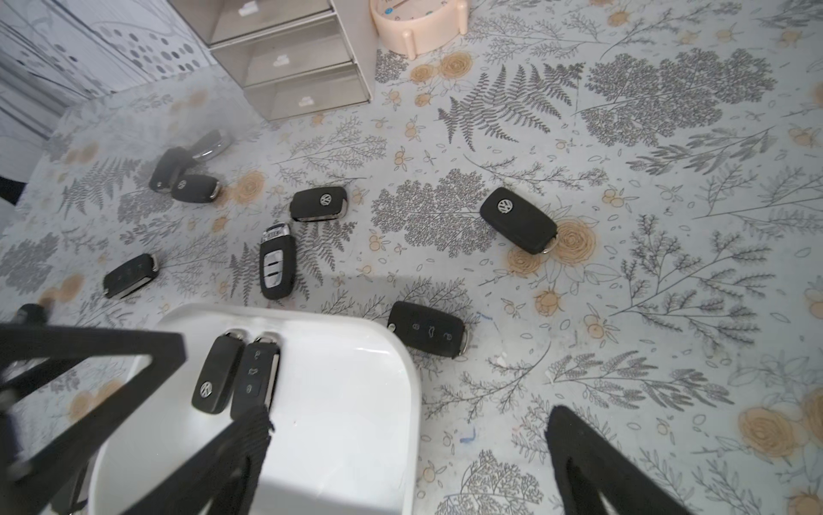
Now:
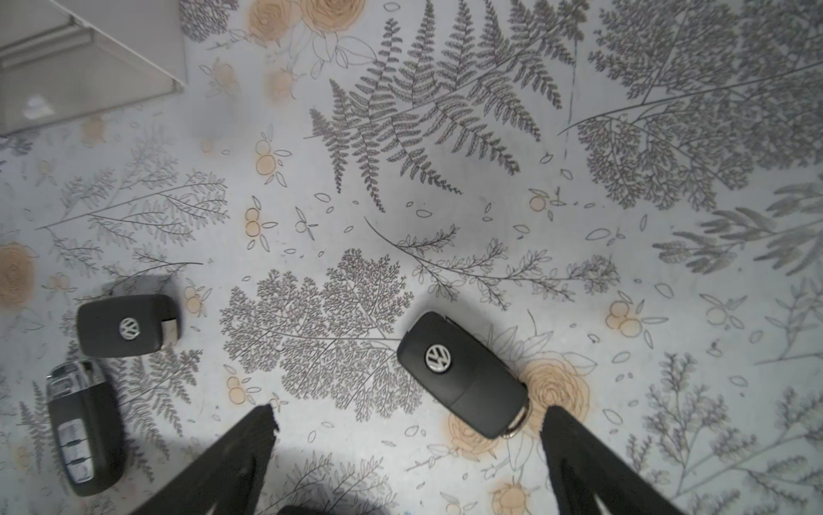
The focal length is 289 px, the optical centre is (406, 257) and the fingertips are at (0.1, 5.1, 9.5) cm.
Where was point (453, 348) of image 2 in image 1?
[514, 201]
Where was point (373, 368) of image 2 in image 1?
[462, 227]
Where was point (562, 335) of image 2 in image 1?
[577, 207]
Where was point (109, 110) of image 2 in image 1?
[328, 110]
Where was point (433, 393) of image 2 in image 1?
[500, 229]
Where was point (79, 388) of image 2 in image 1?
[285, 234]
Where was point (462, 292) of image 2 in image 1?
[518, 187]
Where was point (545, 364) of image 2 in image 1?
[567, 222]
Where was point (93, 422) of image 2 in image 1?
[287, 253]
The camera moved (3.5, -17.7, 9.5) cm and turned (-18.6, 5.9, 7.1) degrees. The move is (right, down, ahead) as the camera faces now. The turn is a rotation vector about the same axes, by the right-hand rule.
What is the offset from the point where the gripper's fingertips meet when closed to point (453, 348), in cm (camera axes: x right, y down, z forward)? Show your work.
In image 1: (514, 201)
Lens distortion: small
With the camera's turn undone = (514, 201) rotated by (18.6, -5.9, -7.1) degrees = (478, 84)
Disparity in y = 84 - 348 = -264 px
Pixels from centre = 84 - 257 = -173 px
Depth = (focal length * move down - pixels from centre * move ahead) / disparity = (289 * (-17.7) - (-173) * 9.5) / (-264) = (-5115.3 - (-1643.5)) / (-264) = -3471.8 / (-264) = 13.2 cm
Right of the camera ~ 2.1 cm
Down from the camera ~ 3.9 cm
From the fingertips = (right, down, depth) - fingertips = (2.1, 3.9, 13.2) - (0.1, 5.1, 9.5) = (2.0, -1.2, 3.7) cm
Would the fingertips close on that exact spot? no
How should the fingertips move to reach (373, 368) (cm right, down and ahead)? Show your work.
In image 1: (462, 227)
Lens distortion: small
With the camera's turn undone = (462, 227) rotated by (18.6, -5.9, -7.1) degrees = (425, 121)
Disparity in y = 121 - 368 = -247 px
Pixels from centre = 121 - 257 = -136 px
Depth = (focal length * move down - pixels from centre * move ahead) / disparity = (289 * (-17.7) - (-136) * 9.5) / (-247) = (-5115.3 - (-1292)) / (-247) = -3823.3 / (-247) = 15.5 cm
Right of the camera ~ -1.8 cm
Down from the camera ~ 5.5 cm
From the fingertips = (right, down, depth) - fingertips = (-1.8, 5.5, 15.5) - (0.1, 5.1, 9.5) = (-1.9, 0.4, 6.0) cm
Would the fingertips close on that exact spot? no
